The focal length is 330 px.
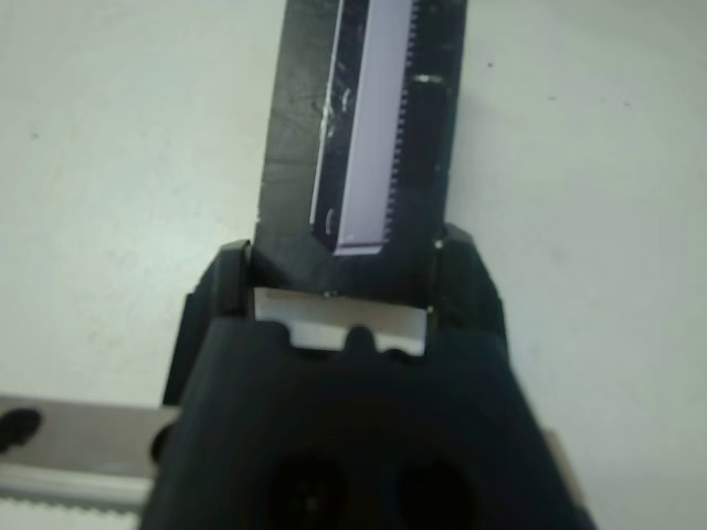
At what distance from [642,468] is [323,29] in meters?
0.177

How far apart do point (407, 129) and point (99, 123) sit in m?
0.143

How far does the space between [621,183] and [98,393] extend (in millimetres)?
218

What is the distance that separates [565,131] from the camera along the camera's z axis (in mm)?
142

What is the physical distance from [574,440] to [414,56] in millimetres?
133

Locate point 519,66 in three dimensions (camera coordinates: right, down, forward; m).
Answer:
(0.088, -0.095, 0.154)

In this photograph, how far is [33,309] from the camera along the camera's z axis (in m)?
0.123

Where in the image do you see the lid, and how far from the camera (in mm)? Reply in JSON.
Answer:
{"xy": [365, 134], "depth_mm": 100}

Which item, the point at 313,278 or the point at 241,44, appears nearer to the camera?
the point at 313,278

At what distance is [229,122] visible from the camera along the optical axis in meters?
0.148

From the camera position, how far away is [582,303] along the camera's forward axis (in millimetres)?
119

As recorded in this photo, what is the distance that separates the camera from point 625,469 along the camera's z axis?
0.103m

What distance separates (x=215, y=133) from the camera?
0.147 metres

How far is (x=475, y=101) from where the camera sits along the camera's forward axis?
148 millimetres

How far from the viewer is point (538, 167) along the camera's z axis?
137 mm

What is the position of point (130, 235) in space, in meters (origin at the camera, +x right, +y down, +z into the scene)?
(-0.082, -0.013, 0.132)

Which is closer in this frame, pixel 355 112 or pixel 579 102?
pixel 355 112
